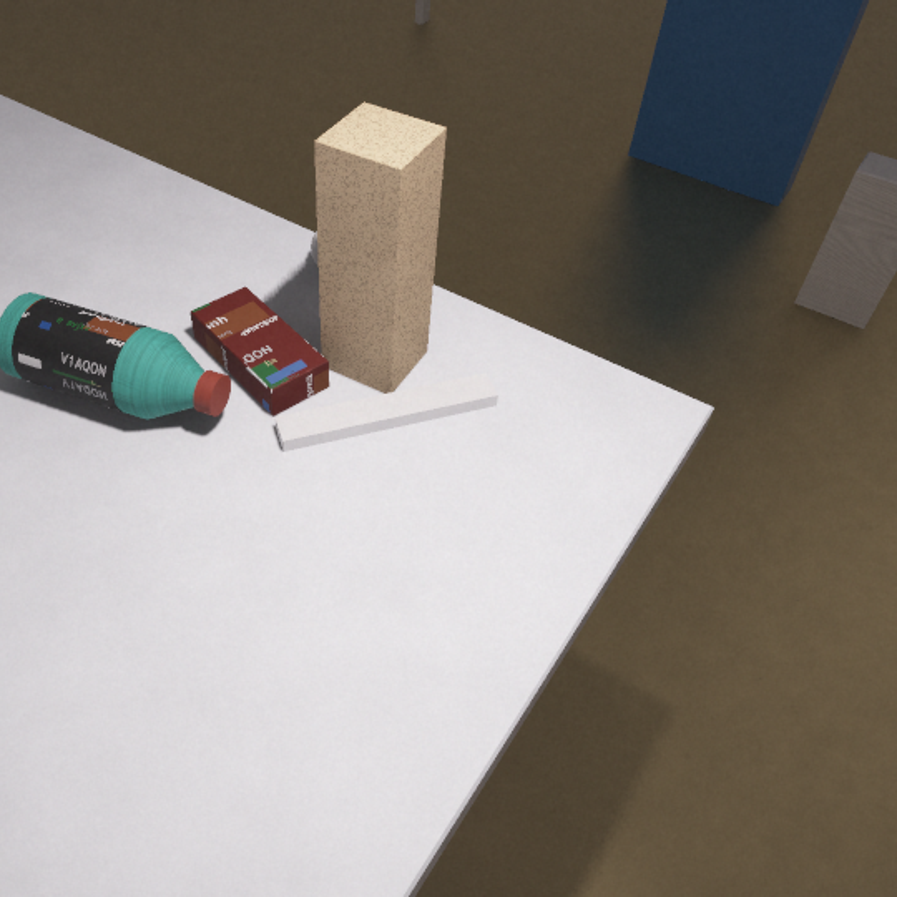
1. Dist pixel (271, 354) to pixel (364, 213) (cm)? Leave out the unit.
13.9
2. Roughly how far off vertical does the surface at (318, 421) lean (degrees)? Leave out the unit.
90
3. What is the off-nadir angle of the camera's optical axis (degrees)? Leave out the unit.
42
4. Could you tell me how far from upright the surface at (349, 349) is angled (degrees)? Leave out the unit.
0
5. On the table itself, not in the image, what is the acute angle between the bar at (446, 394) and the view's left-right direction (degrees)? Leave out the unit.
21
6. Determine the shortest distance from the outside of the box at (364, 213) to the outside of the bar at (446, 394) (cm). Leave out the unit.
0.7
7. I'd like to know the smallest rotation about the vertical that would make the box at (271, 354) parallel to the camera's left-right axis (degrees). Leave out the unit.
48
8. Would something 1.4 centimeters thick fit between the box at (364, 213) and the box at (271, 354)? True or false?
false
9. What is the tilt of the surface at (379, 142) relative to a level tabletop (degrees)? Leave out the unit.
0
